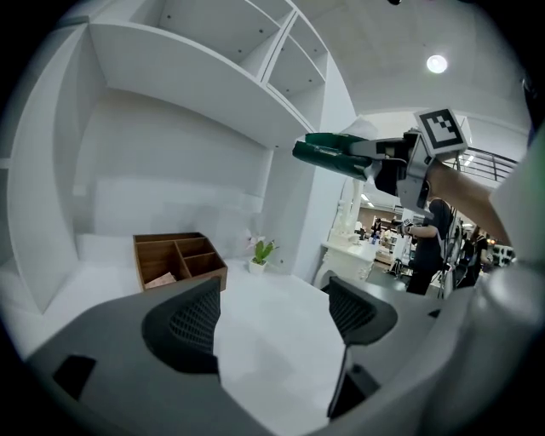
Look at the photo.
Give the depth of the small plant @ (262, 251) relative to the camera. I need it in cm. 42.9 cm
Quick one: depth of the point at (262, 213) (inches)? 23.5 in
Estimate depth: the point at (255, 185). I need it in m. 0.560 m
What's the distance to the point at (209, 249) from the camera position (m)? 0.338 m
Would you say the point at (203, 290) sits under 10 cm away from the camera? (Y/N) Y
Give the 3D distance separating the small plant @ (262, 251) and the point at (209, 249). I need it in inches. 6.8 in
